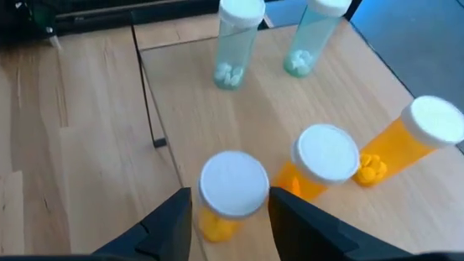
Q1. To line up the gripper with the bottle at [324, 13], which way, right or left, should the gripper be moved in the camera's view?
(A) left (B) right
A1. B

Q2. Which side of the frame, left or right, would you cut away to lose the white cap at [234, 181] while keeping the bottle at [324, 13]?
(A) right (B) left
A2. B

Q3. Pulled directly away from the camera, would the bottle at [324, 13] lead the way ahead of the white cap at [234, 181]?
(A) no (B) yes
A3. B

